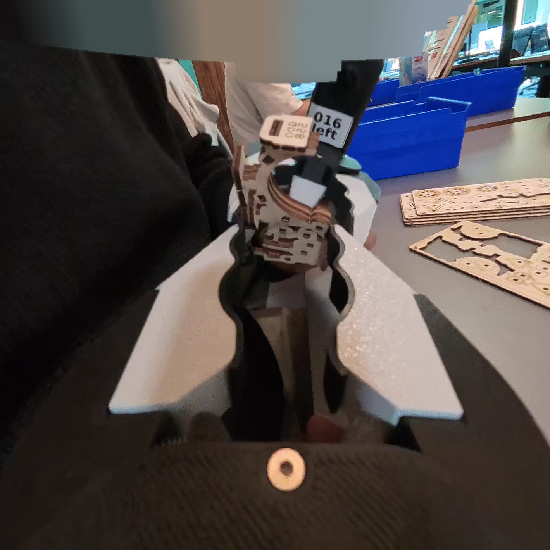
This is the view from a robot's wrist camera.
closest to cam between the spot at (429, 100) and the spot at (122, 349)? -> The spot at (122, 349)
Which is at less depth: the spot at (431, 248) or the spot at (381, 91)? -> The spot at (431, 248)
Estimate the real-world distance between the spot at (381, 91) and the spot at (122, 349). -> ~69.2in
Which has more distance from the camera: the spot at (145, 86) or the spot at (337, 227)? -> The spot at (145, 86)
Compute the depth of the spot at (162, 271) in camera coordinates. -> ~9.4in
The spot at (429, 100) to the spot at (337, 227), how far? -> ~26.6in
